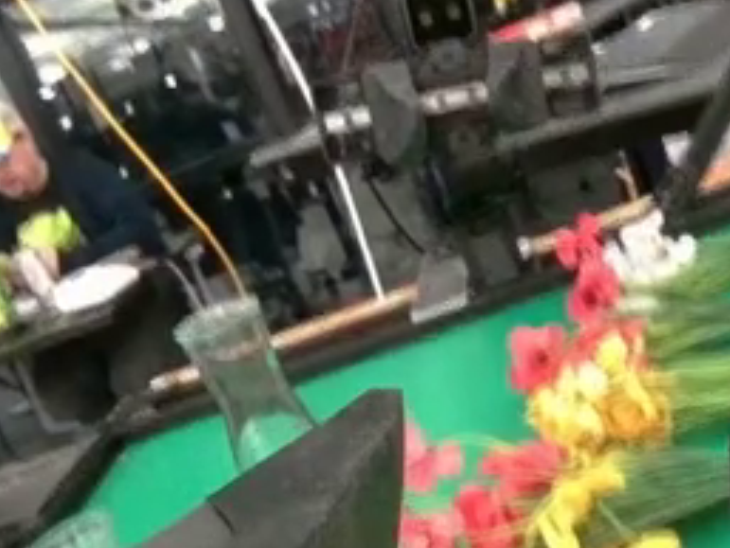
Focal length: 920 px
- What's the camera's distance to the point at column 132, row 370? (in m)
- The camera is 2.613 m from the point at column 132, row 370.
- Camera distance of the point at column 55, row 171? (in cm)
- Looks like 286.1 cm.
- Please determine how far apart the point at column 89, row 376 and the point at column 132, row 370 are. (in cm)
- Somewhere around 24.1 cm.
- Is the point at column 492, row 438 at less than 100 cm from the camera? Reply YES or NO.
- YES
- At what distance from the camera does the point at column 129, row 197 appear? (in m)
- Depth: 2.887 m.
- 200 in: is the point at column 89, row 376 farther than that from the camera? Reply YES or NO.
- NO
